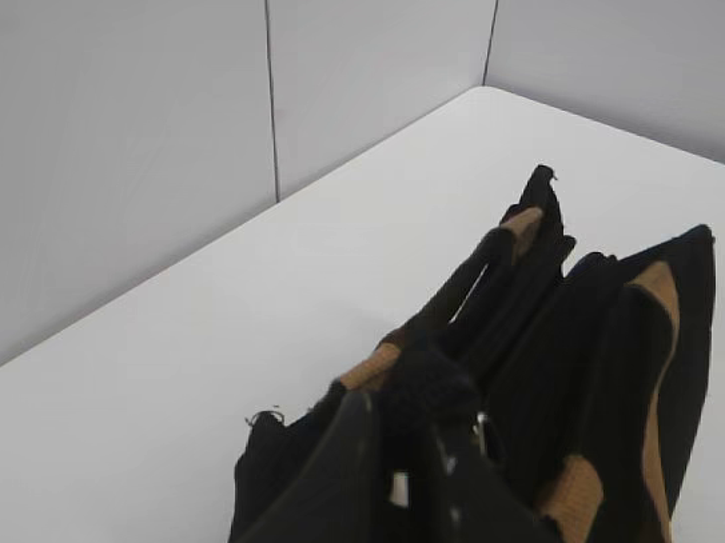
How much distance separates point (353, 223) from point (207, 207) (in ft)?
0.403

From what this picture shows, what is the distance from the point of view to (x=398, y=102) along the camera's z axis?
71.1cm

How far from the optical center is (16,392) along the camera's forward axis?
42.9cm

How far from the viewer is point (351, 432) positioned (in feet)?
0.329

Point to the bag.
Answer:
(596, 352)

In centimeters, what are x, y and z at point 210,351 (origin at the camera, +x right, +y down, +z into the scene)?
(-10.6, 5.6, 46.2)

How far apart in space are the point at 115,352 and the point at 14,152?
5.66 inches

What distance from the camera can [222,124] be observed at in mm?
523

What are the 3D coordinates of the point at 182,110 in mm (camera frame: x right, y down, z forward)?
(-131, -118, 485)

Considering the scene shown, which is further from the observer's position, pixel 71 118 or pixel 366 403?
pixel 71 118

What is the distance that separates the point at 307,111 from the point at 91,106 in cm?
21.6

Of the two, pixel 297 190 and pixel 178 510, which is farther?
pixel 297 190

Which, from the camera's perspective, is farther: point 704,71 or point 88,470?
point 704,71

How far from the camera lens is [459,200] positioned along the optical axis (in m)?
0.602

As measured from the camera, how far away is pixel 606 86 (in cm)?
76.9

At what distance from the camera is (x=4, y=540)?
14.11 inches

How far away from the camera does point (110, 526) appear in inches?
14.49

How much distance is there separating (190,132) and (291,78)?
0.365ft
